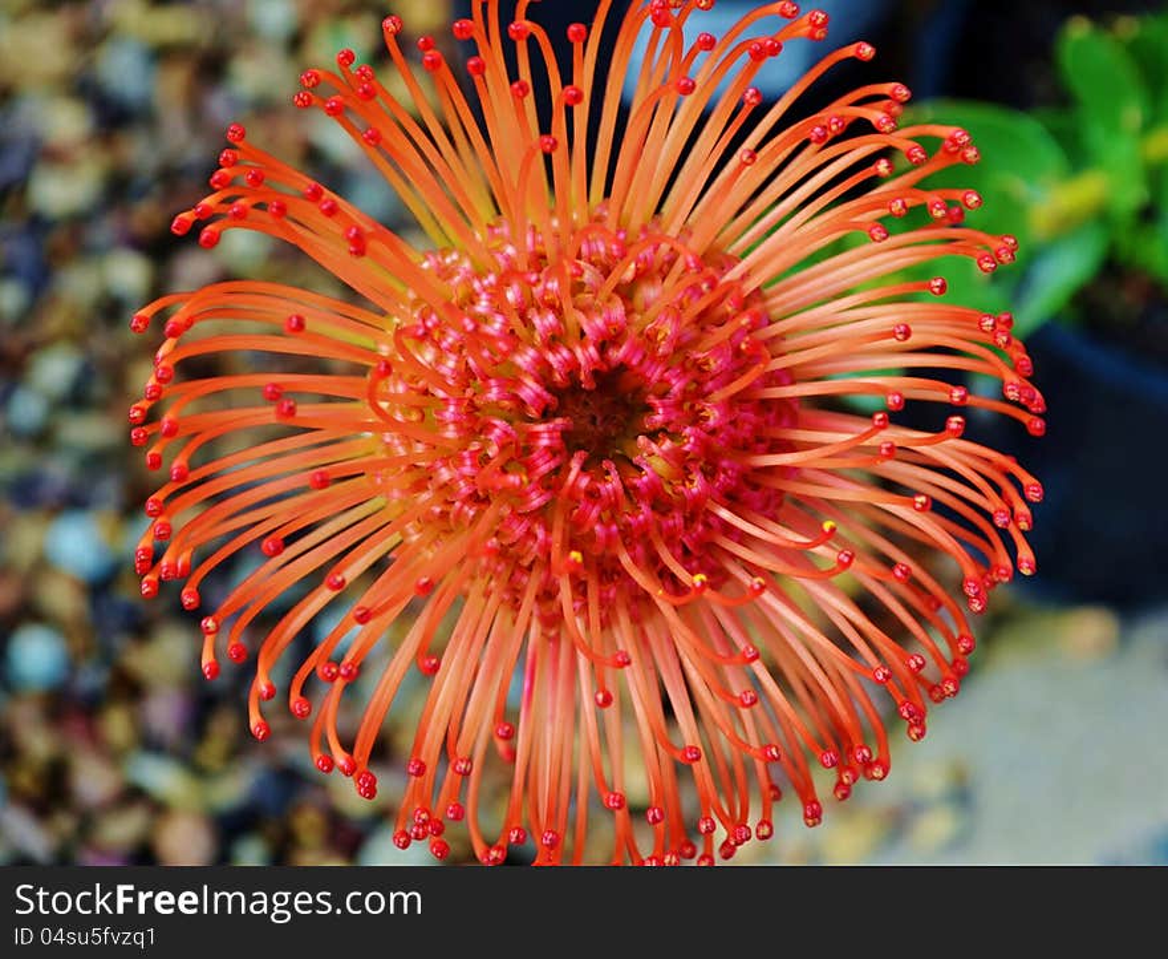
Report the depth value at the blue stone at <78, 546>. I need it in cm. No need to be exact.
It's 35 centimeters away.

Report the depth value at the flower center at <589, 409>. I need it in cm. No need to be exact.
It's 25 centimeters away.

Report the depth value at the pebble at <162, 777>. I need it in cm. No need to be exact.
It's 35 centimeters away.

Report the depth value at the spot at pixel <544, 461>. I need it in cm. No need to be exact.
It's 24 centimeters away.

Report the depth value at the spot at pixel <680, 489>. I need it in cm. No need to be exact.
It's 25 centimeters away.

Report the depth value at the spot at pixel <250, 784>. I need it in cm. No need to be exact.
It's 35 centimeters away.

